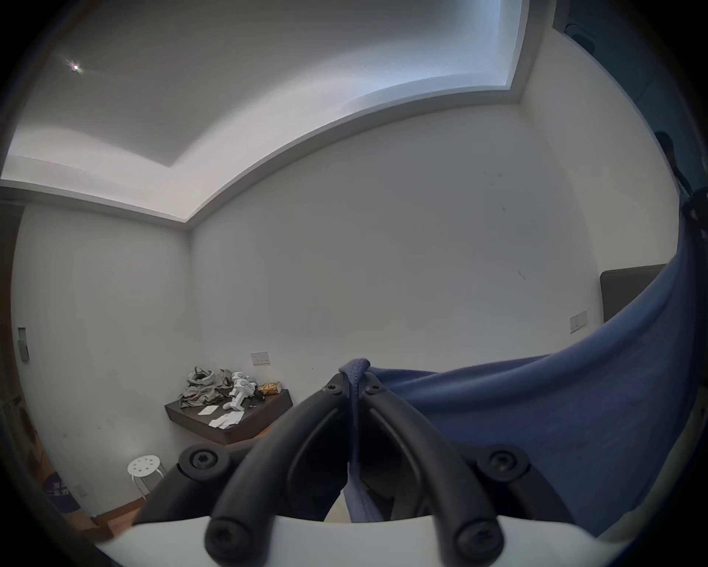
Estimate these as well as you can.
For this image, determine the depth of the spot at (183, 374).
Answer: Approx. 133.4 centimeters
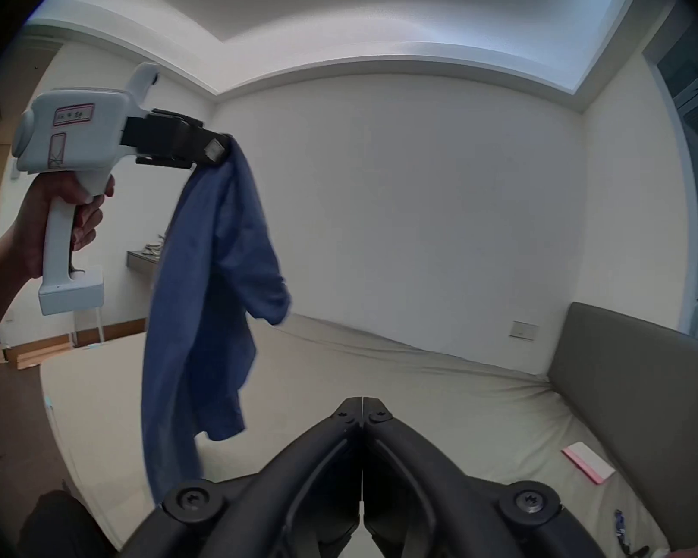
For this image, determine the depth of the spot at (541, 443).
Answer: Approx. 53.3 centimeters
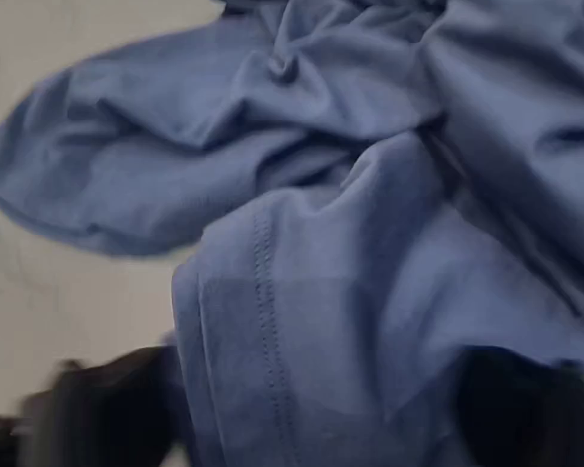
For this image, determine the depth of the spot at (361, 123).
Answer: Approx. 13.7 centimeters
